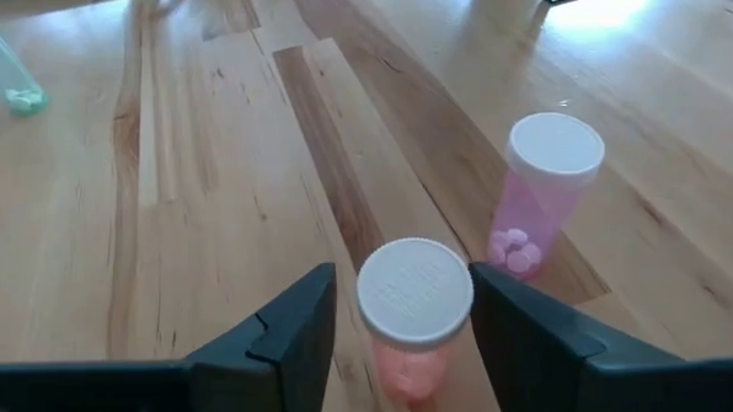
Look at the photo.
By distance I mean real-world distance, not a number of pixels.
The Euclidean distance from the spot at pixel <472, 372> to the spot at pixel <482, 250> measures 0.050m.
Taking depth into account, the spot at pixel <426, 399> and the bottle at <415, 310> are 0.061m apart.
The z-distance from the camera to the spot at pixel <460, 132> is 0.212m.
